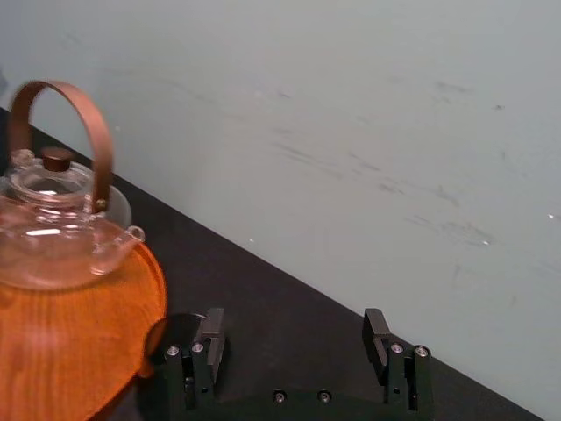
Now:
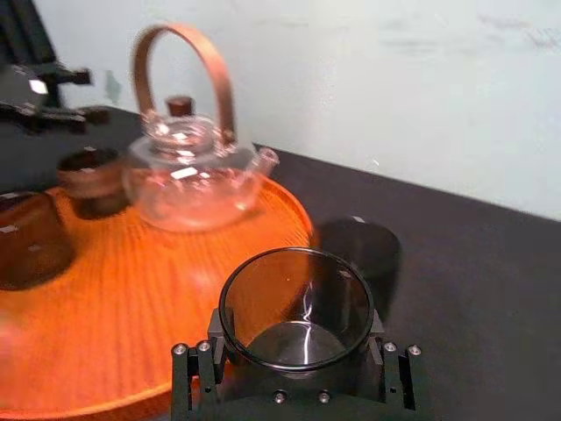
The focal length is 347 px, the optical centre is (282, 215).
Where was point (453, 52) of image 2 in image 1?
[324, 170]
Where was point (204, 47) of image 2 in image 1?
[92, 121]
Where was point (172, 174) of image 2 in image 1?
[28, 232]
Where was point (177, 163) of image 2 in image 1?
[38, 219]
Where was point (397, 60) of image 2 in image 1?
[281, 162]
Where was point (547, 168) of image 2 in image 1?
[375, 281]
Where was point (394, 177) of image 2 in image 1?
[262, 257]
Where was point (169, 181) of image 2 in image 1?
[23, 237]
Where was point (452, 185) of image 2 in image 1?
[307, 276]
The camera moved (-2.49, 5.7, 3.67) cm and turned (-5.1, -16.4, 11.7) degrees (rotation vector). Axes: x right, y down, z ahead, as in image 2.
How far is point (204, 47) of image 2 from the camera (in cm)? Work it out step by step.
In image 1: (92, 121)
Lens distortion: small
Corrected for the turn = (92, 121) rotated by (5.1, 16.4, -11.7) degrees = (187, 127)
Parallax in y = 127 - 47 = 80 px
Pixels from centre = 127 - 215 = -88 px
Depth = (focal length × move down - pixels from centre × move ahead) / parallax = (347 × 5.7 - (-88) × 3.67) / 80 = (1977.9 - (-322.96)) / 80 = 2300.86 / 80 = 28.8 cm
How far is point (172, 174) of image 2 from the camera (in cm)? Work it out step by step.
In image 1: (28, 232)
Lens distortion: small
Corrected for the turn = (28, 232) rotated by (5.1, 16.4, -11.7) degrees = (162, 235)
Parallax in y = 235 - 174 = 61 px
Pixels from centre = 235 - 215 = 20 px
Depth = (focal length × move down - pixels from centre × move ahead) / parallax = (347 × 5.7 - 20 × 3.67) / 61 = (1977.9 - 73.4) / 61 = 1904.5 / 61 = 31.2 cm
